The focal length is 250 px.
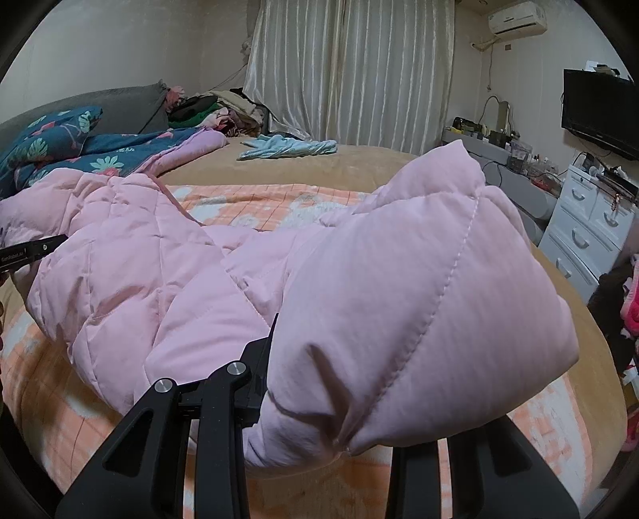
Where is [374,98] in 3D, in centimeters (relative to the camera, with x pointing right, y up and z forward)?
(61.2, 174.7, 215.2)

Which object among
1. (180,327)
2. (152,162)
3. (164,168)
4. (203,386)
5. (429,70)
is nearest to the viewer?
(203,386)

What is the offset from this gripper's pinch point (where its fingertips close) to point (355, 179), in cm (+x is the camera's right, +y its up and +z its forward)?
(13.4, 32.7, 69.3)

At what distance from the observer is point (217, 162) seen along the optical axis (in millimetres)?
1003

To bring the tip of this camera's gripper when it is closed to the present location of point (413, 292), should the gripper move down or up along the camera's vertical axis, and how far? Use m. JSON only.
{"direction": "up", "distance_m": 0.030}

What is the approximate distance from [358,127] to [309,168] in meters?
1.90

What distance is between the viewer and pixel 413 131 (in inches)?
90.69

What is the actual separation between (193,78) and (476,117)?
11.077ft

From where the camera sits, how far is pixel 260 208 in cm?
57.8

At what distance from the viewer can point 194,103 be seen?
63.86 inches

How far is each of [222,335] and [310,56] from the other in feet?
9.33

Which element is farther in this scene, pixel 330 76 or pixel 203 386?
pixel 330 76

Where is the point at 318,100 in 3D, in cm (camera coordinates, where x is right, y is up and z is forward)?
(1.9, 172.6, 221.0)

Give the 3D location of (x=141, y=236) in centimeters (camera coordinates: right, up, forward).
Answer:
(-14.4, 2.1, 16.4)

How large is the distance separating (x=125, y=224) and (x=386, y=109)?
2.75 metres

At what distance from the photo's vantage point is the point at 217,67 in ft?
6.73

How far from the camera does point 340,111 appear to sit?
2283 mm

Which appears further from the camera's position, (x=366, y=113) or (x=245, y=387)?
(x=366, y=113)

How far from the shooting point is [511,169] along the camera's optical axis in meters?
1.34

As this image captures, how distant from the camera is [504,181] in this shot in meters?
1.30

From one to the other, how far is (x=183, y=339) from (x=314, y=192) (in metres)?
0.57

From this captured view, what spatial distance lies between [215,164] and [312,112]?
5.961 feet

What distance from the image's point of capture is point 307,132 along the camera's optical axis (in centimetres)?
243.3

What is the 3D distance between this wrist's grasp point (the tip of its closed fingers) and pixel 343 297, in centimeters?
7.5

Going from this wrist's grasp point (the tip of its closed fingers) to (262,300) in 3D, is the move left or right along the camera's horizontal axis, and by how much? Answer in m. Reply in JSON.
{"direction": "left", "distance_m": 0.030}

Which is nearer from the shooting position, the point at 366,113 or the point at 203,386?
the point at 203,386

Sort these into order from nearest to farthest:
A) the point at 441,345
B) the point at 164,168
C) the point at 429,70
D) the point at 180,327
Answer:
the point at 441,345, the point at 180,327, the point at 164,168, the point at 429,70
